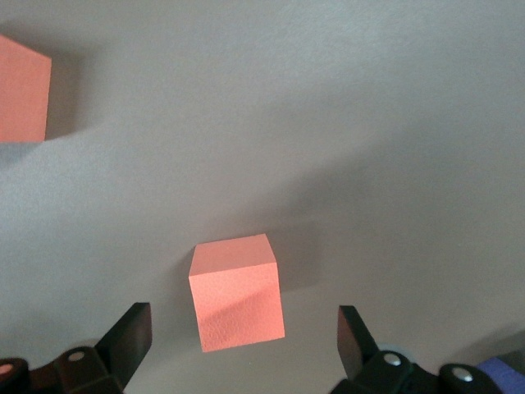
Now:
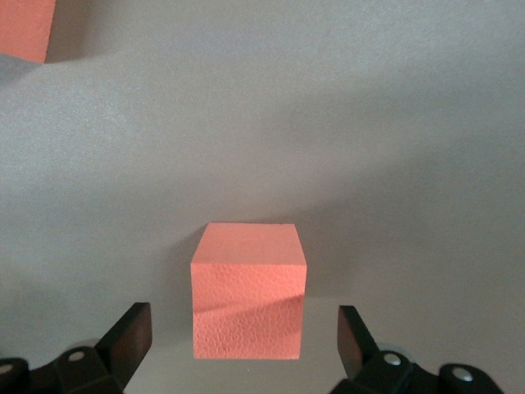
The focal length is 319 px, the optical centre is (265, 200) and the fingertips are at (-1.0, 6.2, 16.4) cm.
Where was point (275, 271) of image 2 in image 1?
[253, 271]
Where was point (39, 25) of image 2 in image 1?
[39, 114]
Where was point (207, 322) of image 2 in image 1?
[209, 321]
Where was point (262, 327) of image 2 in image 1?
[252, 316]
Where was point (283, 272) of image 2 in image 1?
[259, 271]
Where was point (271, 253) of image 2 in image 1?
[249, 258]
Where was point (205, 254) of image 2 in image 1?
[198, 269]
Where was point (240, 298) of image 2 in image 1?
[230, 297]
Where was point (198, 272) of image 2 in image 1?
[195, 282]
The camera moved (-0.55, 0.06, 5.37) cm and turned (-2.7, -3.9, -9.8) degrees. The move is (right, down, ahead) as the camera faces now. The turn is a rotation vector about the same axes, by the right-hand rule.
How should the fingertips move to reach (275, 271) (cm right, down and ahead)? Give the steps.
Same point in image 1: (253, 271)
Lens distortion: small
Corrected for the turn = (253, 271) rotated by (2.7, 3.9, 9.8) degrees = (264, 254)
Disparity in y = 254 - 271 = -17 px
Pixels from centre = 254 - 200 = 54 px
Depth = (focal length × move down - pixels from centre × move ahead) / disparity = (319 × 0.06 - 54 × 5.37) / (-17) = (19.14 - 289.98) / (-17) = -270.84 / (-17) = 15.9 cm
Right of the camera = (x - centre x) × depth / focal length = (275 - 265) × 15.9 / 319 = 0.5 cm
Down from the camera = (y - centre y) × depth / focal length = (271 - 200) × 15.9 / 319 = 3.5 cm
From the fingertips = (right, down, depth) - fingertips = (0.5, 3.5, 15.9) - (-1.0, 6.2, 16.4) = (1.5, -2.7, -0.5) cm
Would the fingertips close on that exact spot? no
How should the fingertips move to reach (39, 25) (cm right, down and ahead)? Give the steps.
Same point in image 1: (39, 114)
Lens distortion: small
Corrected for the turn = (39, 114) rotated by (2.7, 3.9, 9.8) degrees = (85, 67)
Disparity in x = 85 - 39 = 46 px
Pixels from centre = 85 - 265 = -180 px
Depth = (focal length × move right - pixels from centre × move ahead) / disparity = (319 × (-0.55) - (-180) × 5.37) / 46 = (-175.45 - (-966.6)) / 46 = 791.15 / 46 = 17.2 cm
Right of the camera = (x - centre x) × depth / focal length = (39 - 265) × 17.2 / 319 = -12.2 cm
Down from the camera = (y - centre y) × depth / focal length = (25 - 200) × 17.2 / 319 = -9.4 cm
From the fingertips = (right, down, depth) - fingertips = (-12.2, -9.4, 17.2) - (-1.0, 6.2, 16.4) = (-11.2, -15.6, 0.8) cm
Would the fingertips close on that exact spot? no
